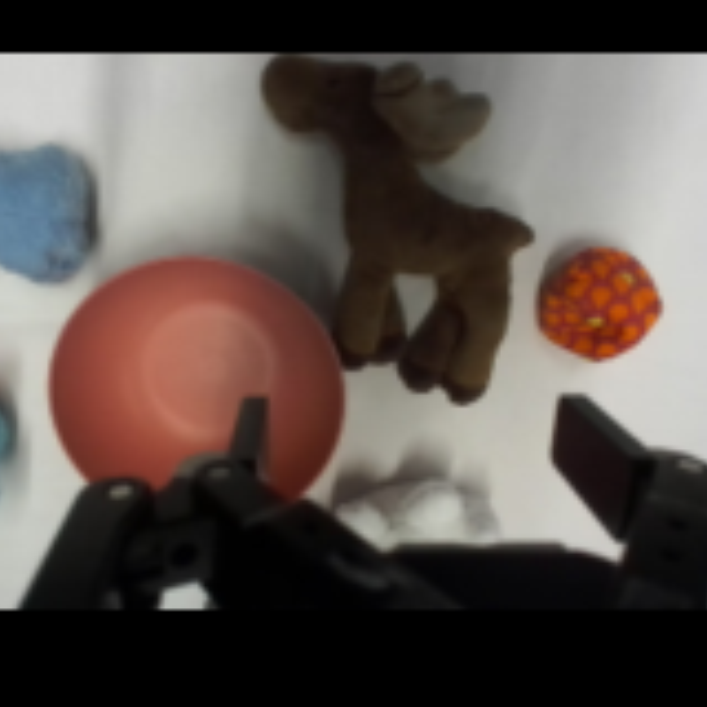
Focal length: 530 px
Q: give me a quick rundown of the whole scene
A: A black gripper is reaching in over a white surface from the bottom of the frame. In view are a reddish-pink bowl, a brown plush moose, an orange and purple patterned ball-like object and a fuzzy blue item at the left edge. There's also something whitish near the gripper and a bit of a teal object cut off at the left.
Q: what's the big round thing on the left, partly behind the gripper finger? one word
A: Bowl
Q: How much is the distance from the pink bowl @ (201, 377) to the red ball @ (598, 302) (mm)? Reply in plain English.
A: Straight-line distance, the pink bowl @ (201, 377) to the red ball @ (598, 302): 259 mm.
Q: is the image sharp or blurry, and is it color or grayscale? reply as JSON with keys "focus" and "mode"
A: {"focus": "blurry", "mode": "color"}
Q: What's the range from the camera to the red ball @ (598, 302) (mm)? Use a full sentence.
A: The red ball @ (598, 302) sits 324 mm from the camera.
Q: Give the depth of the pink bowl @ (201, 377) relative to the camera. Report lengths in mm. Use a full sentence.
A: In this image, the depth of the pink bowl @ (201, 377) is roughly 368 mm.
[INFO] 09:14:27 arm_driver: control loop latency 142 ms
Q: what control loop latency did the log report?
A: 142 ms
